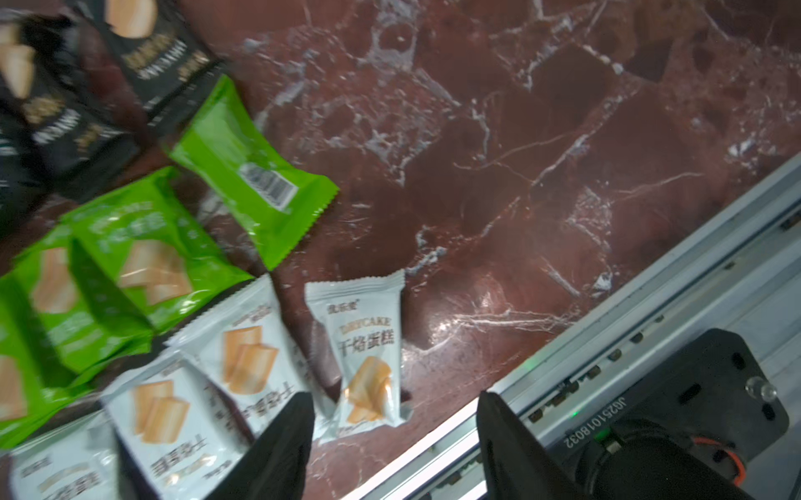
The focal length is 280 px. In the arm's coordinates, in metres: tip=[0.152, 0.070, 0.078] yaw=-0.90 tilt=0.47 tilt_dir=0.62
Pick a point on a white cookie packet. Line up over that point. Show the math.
White cookie packet: pixel (179, 433)
Spot straight below the gripper: (392, 347)
Error right in the image ~ -0.113 m
Error up in the image ~ -0.043 m
Image right, in the arm's axes = (cos(yaw), sin(yaw)) = (cos(-0.90), sin(-0.90)) = (0.622, -0.783)
Image up, in the arm's axes = (-sin(yaw), cos(yaw)) = (0.783, 0.622)
Move = error right * image right + error up * image up = -0.113 * (0.622, -0.783) + (-0.043) * (0.783, 0.622) = (-0.104, 0.062) m
Target = tip + move = (0.152, 0.070) + (-0.104, 0.062) = (0.048, 0.132) m
Length of the move = sqrt((-0.104)**2 + 0.062**2) = 0.121 m
Already lined up (within 0.02 m)? 0.121 >= 0.02, so no
